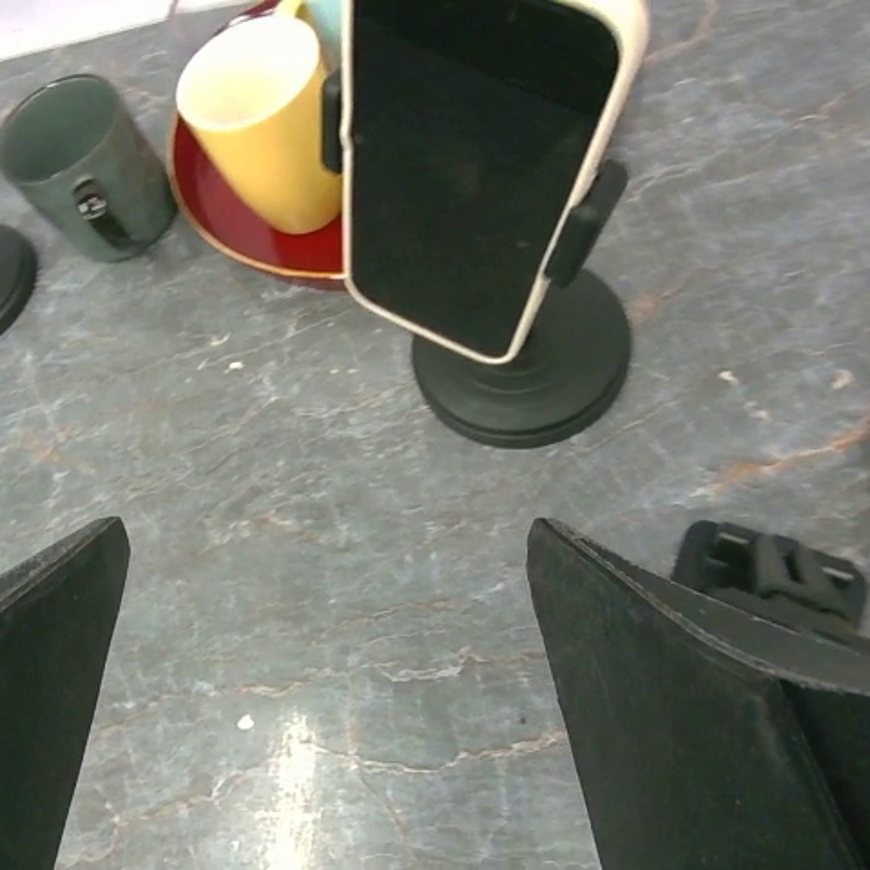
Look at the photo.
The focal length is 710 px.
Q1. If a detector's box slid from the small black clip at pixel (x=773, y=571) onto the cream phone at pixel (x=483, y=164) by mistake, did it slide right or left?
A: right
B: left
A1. B

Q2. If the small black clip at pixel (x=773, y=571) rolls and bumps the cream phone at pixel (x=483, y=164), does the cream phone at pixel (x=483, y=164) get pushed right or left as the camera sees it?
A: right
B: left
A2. B

